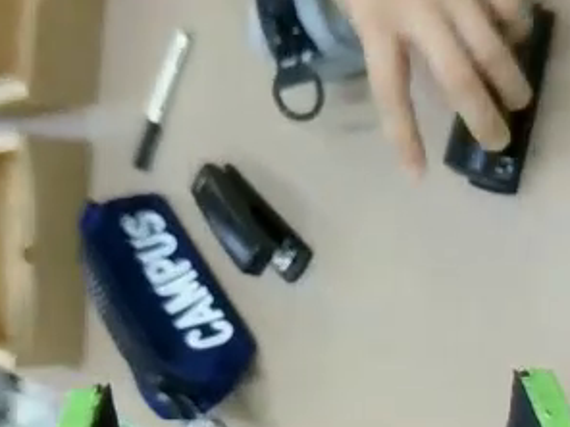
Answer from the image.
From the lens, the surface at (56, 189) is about 27.6 inches away.
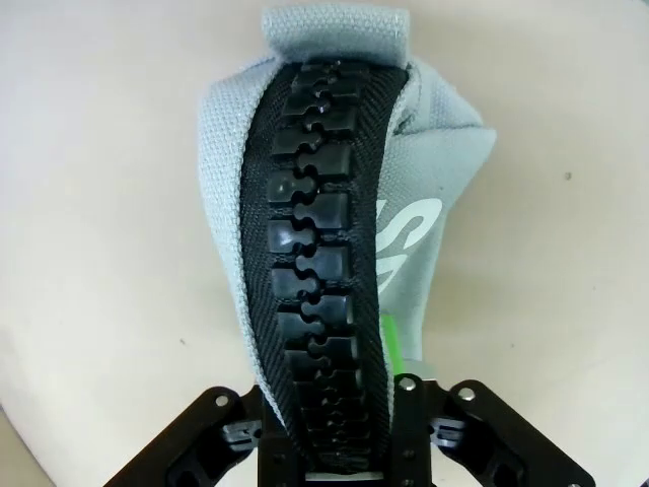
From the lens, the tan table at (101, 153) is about 5.5 inches away.
